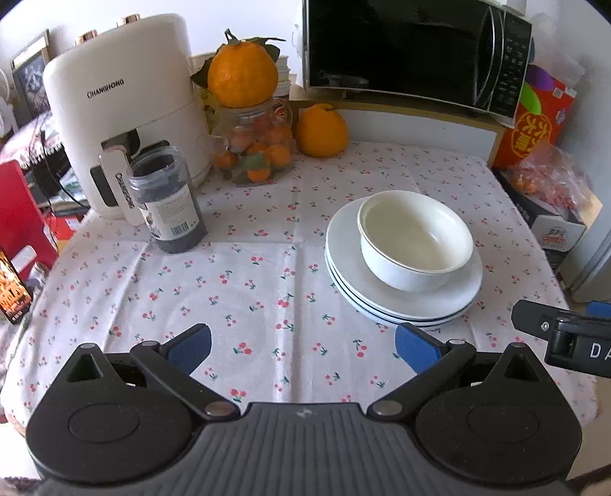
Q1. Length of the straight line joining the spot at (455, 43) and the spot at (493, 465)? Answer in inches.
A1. About 23.5 inches.

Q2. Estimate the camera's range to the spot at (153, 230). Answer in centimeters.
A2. About 31.4 centimeters.

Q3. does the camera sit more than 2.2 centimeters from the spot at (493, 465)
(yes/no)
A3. Yes.

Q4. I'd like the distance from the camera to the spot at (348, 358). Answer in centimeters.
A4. About 25.2 centimeters.

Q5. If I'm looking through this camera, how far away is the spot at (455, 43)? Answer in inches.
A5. About 13.9 inches.

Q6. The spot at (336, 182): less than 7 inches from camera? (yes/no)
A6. No.

